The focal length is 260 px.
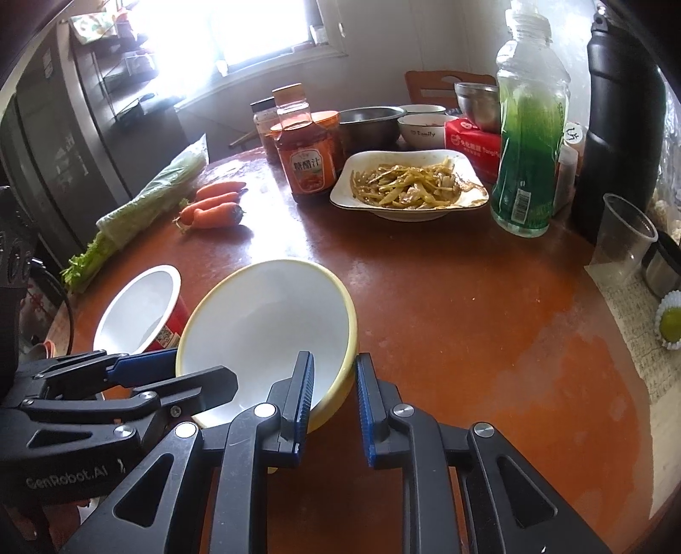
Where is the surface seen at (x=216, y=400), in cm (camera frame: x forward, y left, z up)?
(11.2, 5.9, -5.3)

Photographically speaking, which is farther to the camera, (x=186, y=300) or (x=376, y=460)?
(x=186, y=300)

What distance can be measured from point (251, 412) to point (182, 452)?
0.03 meters

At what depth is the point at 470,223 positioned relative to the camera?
0.24 metres

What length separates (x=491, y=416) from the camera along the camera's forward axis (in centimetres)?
12.3

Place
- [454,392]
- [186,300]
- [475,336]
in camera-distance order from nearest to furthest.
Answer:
[454,392]
[475,336]
[186,300]

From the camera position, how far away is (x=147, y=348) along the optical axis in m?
0.14

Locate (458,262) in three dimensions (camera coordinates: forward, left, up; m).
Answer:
(0.208, -0.105, 0.025)

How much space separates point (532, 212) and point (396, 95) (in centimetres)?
120.8

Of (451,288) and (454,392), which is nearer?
(454,392)

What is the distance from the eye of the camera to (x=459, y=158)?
0.912 feet

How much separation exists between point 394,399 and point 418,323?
0.322ft

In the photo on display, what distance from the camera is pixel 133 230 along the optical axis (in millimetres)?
391

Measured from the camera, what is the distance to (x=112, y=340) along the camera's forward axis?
16.6cm

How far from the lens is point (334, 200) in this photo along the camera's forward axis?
9.63 inches

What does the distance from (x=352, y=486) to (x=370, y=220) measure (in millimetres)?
242

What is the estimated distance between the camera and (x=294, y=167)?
275mm

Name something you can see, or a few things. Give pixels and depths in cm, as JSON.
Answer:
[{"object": "white paper bowl", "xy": [141, 307], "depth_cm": 19.6}, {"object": "yellow-rimmed bowl", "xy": [273, 324], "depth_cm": 17.0}, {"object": "sauce bottle", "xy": [304, 149], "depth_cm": 26.0}, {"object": "green plastic bottle", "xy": [530, 141], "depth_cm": 14.6}]
